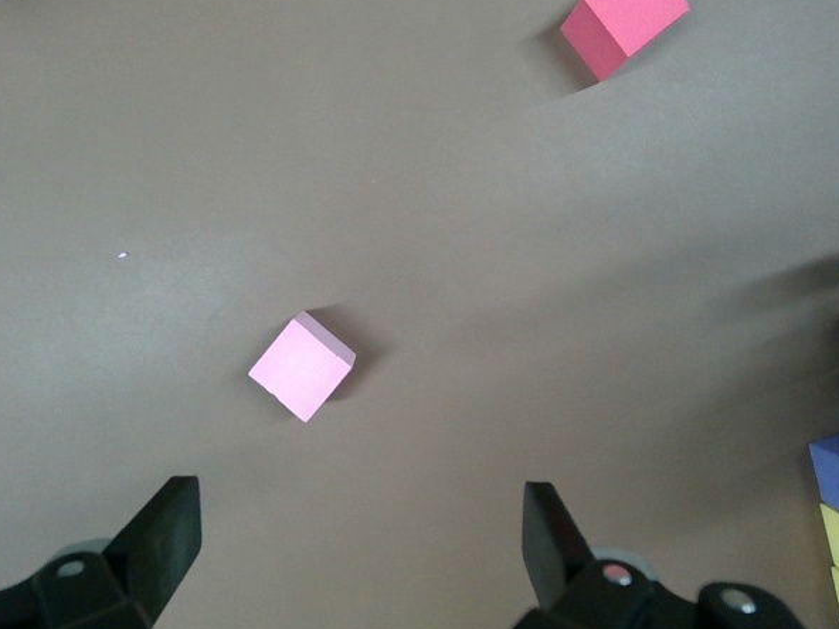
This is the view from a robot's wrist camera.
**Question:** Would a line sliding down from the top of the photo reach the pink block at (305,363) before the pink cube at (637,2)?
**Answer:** no

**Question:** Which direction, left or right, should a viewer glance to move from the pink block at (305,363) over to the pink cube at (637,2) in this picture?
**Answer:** right

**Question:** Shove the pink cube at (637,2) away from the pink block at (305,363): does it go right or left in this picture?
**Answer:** right

